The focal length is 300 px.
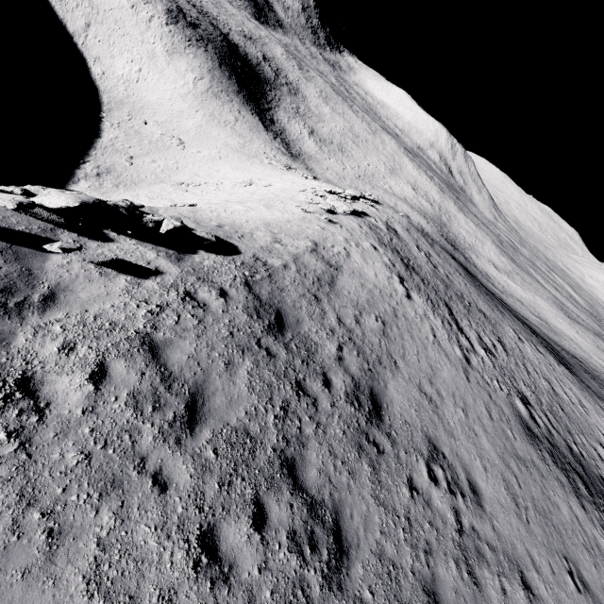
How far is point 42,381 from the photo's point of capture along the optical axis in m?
5.39

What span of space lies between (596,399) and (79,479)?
37.9m

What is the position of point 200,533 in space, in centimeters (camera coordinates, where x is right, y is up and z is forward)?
(-171, -391, 510)

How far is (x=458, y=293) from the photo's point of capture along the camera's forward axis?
79.4 ft

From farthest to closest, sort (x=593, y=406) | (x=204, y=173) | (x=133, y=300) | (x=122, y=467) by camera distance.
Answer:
(x=204, y=173) > (x=593, y=406) > (x=133, y=300) > (x=122, y=467)

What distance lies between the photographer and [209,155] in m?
51.0

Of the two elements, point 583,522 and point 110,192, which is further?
point 110,192

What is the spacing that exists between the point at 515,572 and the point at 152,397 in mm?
10810

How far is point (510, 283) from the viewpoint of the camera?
73.8m

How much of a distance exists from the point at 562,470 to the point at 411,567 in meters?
12.3

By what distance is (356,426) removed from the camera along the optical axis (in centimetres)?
867

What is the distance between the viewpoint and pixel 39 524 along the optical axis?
4180mm

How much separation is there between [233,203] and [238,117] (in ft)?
160

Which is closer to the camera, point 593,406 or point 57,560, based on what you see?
point 57,560

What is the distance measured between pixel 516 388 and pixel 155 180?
148ft

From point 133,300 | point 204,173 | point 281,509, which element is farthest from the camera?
point 204,173

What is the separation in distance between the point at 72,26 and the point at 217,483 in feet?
261

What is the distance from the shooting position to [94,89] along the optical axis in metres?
51.8

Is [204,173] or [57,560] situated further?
[204,173]

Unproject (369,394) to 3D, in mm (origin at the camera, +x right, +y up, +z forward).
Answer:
(2219, -3025, 9930)

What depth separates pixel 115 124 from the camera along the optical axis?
49.6 metres

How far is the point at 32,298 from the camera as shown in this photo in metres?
6.65

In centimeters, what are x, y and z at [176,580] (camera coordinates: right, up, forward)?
(-189, -422, 457)
